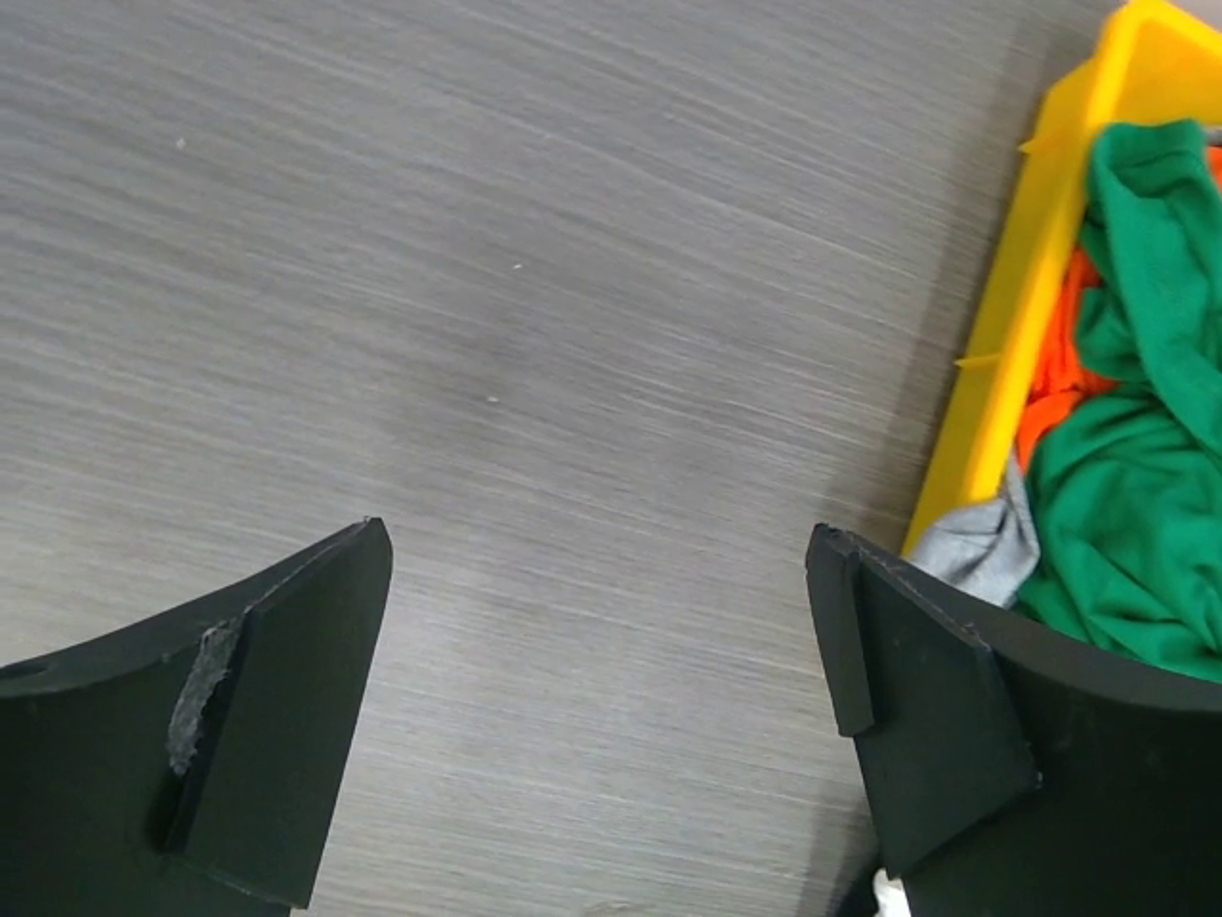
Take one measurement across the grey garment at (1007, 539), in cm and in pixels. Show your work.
Actual size ≈ 3.9 cm
Edge pixels: (961, 509), (1037, 559)
Size in pixels = √((1037 - 961)² + (559 - 509)²) = 91 px
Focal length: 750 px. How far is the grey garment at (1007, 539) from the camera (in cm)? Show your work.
Distance = focal length · actual size / size in pixels = 750 · 3.9 / 91 = 32.1 cm
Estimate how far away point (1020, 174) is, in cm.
41.4
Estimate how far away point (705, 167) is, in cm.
37.6
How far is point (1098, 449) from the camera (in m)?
0.34
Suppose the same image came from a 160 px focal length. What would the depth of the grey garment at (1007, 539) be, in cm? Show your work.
Distance = focal length · actual size / size in pixels = 160 · 3.9 / 91 = 6.9 cm
